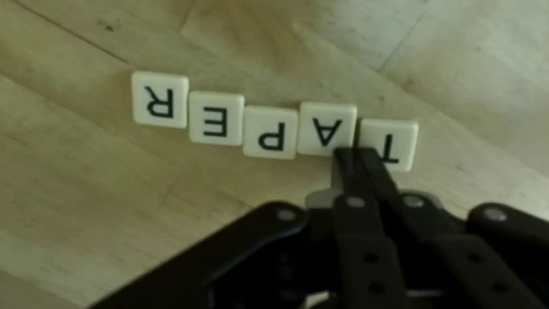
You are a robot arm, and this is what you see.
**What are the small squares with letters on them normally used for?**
They are normally used for spelling out words in a word game.

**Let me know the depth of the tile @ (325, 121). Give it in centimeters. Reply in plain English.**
I'd say 16.7 cm.

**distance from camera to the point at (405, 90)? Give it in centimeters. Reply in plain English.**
About 16.1 cm from the camera.

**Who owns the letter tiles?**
Can't tell from the photo.

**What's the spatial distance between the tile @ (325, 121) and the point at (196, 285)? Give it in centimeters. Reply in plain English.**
It comes to 8.6 cm.

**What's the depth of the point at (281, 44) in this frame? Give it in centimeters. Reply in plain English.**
15.6 cm or so.

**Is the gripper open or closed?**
It looks closed or nearly closed.

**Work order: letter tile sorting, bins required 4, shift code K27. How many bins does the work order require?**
4 bins

